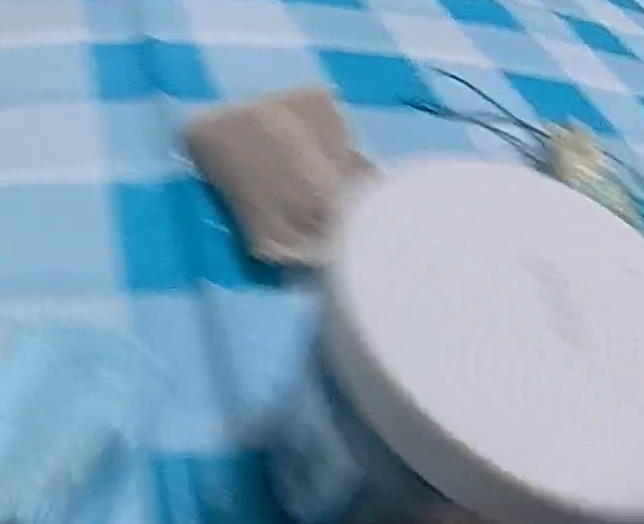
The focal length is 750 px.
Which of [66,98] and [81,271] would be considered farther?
[66,98]

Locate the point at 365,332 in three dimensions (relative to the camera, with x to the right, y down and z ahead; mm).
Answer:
(8, 12, 130)

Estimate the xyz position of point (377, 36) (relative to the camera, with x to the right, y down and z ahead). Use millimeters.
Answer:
(35, -122, 395)

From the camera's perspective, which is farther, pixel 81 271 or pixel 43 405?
pixel 81 271

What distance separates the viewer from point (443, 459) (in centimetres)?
12.2

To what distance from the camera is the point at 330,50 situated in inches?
14.47

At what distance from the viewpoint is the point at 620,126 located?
397 mm

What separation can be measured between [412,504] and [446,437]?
0.023 m

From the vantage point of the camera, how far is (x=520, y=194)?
17.6cm

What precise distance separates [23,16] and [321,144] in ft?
0.610

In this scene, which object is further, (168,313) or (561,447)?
(168,313)

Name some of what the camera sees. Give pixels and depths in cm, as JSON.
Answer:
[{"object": "white jar lid", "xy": [526, 325], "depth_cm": 14.3}]

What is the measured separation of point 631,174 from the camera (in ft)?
1.174

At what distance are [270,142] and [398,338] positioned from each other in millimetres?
137

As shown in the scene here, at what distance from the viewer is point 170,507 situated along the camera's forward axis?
16.9 centimetres

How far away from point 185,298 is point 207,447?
5.2 cm

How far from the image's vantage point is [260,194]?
0.243 m

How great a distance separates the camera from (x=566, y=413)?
130mm
